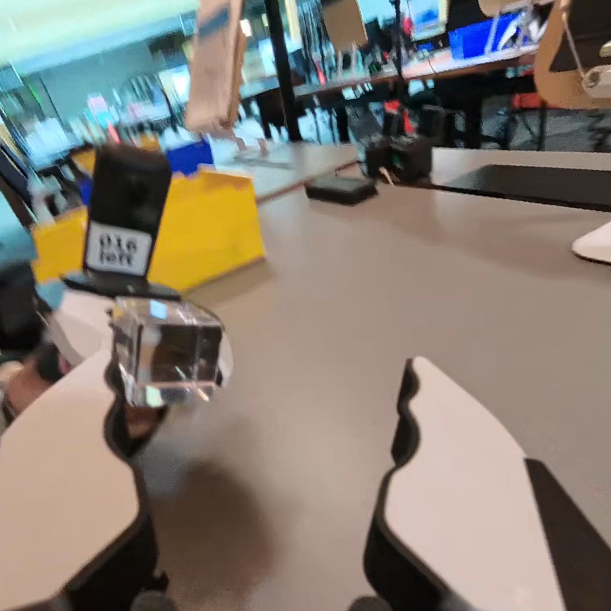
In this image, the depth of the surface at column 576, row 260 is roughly 42.4 centimetres.
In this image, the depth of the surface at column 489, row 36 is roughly 217.2 centimetres.
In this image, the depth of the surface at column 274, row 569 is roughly 20.4 centimetres.
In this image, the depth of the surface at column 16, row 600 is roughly 5.0 centimetres.
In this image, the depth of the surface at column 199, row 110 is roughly 134.6 centimetres.
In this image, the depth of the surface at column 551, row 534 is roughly 7.1 centimetres.
